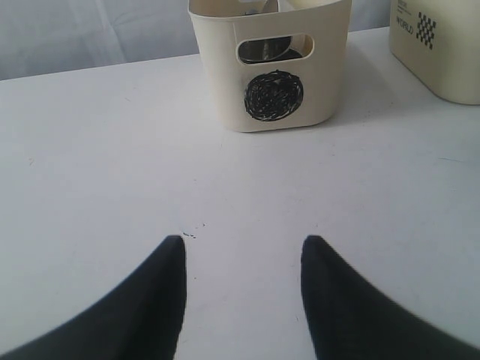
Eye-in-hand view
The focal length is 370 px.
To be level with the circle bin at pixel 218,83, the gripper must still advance 28.9 cm.
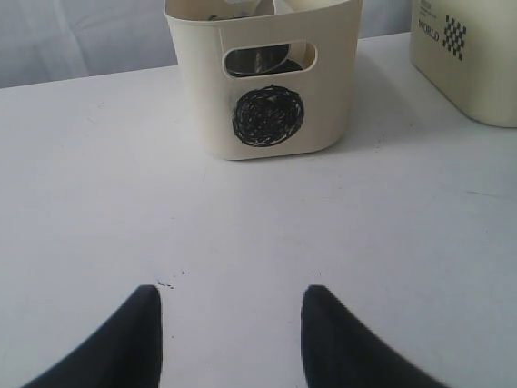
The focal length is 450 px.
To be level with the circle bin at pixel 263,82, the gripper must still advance 29.5 cm.
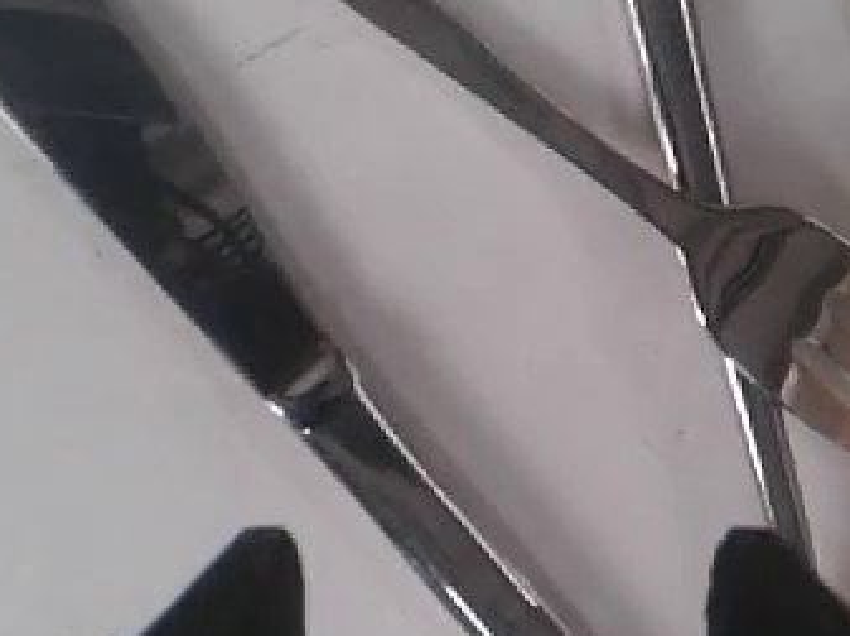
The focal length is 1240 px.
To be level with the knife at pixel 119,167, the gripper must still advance 4.1 cm.
